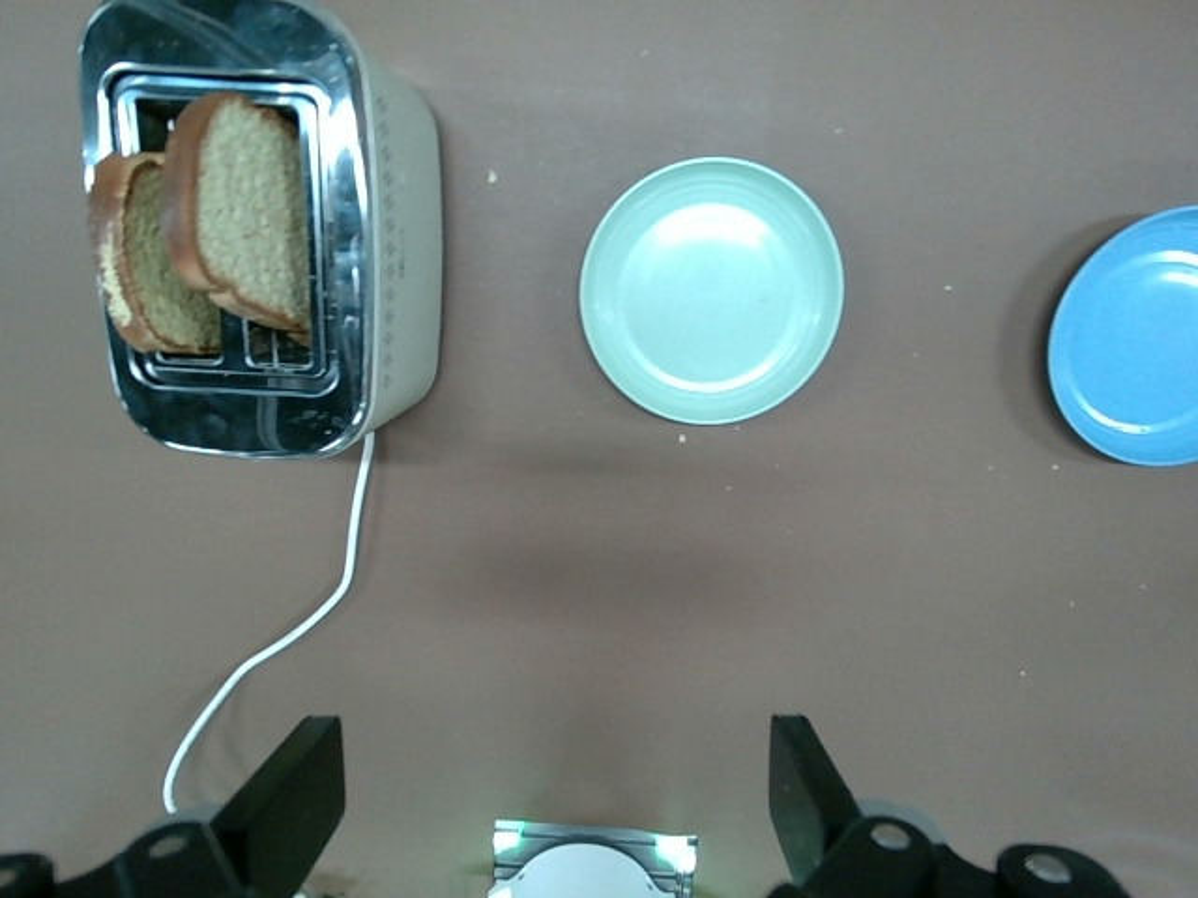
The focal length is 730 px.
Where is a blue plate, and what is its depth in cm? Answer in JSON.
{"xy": [1125, 326], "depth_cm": 56.3}
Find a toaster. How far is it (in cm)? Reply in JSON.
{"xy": [268, 397], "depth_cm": 41.4}
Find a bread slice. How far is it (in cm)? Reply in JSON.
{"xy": [160, 317], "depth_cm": 38.1}
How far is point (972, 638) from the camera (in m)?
0.64
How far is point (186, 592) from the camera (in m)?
0.64
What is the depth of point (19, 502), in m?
0.62
